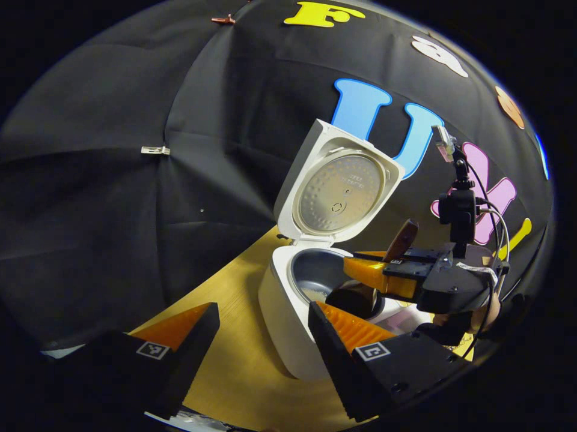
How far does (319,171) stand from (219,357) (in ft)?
1.24

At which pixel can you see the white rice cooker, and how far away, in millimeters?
[290,324], 231 millimeters

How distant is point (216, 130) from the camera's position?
1.812ft

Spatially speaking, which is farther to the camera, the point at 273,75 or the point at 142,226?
the point at 142,226

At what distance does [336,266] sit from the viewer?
41.2 centimetres

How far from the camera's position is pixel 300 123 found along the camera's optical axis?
0.51 meters

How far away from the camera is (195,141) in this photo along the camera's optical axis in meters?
0.53

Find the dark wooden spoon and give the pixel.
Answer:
[401,239]

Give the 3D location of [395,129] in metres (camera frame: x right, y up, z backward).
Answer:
(0.307, 0.273, -0.427)

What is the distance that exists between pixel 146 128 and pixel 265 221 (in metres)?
0.59

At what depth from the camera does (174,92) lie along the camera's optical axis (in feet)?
1.26

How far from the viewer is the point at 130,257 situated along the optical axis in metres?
0.47

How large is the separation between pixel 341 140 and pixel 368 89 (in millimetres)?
338

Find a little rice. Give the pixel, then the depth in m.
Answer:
[315,294], 0.405 m

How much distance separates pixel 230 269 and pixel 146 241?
1.121 feet

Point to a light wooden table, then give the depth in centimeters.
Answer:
[235, 359], 22.1 centimeters

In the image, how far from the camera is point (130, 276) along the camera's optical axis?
0.48 m

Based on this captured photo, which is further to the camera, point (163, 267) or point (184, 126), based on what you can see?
point (163, 267)

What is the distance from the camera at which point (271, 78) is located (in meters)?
0.45

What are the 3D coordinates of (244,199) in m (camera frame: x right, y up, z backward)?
(-0.165, 0.072, -0.709)

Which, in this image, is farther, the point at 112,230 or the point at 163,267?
the point at 163,267
